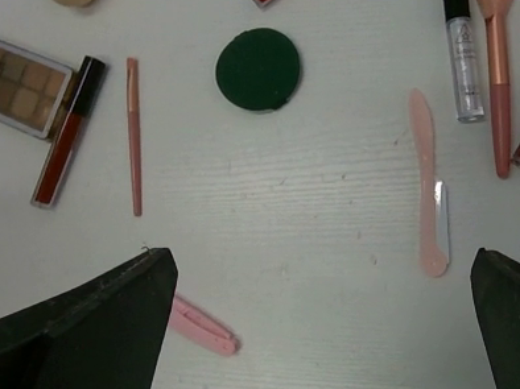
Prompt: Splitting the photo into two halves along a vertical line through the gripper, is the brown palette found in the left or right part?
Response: left

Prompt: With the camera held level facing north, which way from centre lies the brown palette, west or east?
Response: west

